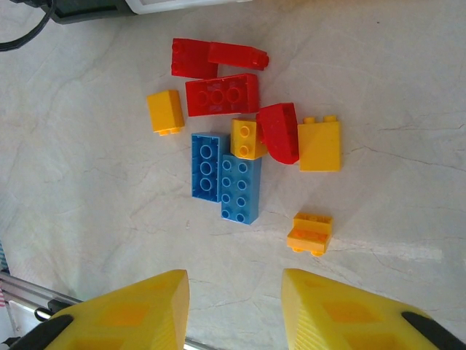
Q: Exchanging the yellow brick at (246, 145) with the small yellow lego at (164, 103), does the yellow brick at (246, 145) travel toward the image's right or left side?
A) right B) left
A: B
Q: If the small yellow lego at (164, 103) and the blue brick at (240, 173) swapped places, which one would move rightward in the picture, the blue brick at (240, 173) or the small yellow lego at (164, 103)?
A) the small yellow lego B) the blue brick
A: A
